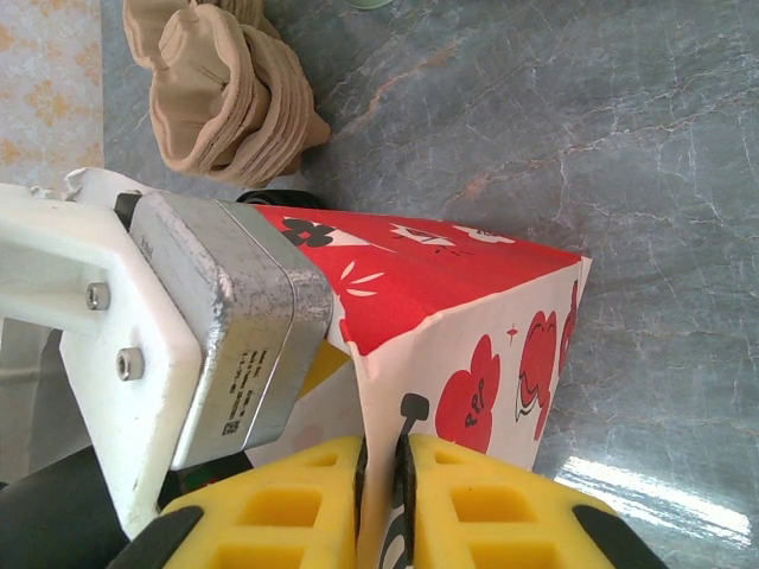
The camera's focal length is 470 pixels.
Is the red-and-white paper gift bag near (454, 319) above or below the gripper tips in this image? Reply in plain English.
The red-and-white paper gift bag near (454, 319) appears above the gripper tips in the image.
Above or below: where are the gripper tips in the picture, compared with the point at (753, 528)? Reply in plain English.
The gripper tips appear above the point at (753, 528) in the picture.
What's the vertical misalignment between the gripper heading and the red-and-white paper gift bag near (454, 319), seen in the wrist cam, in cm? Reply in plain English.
You need 1.9 cm up.
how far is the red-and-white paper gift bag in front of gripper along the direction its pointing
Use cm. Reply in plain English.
2.1 cm from the fingertips.
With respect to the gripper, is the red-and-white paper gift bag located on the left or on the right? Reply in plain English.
Going by the photo, right.
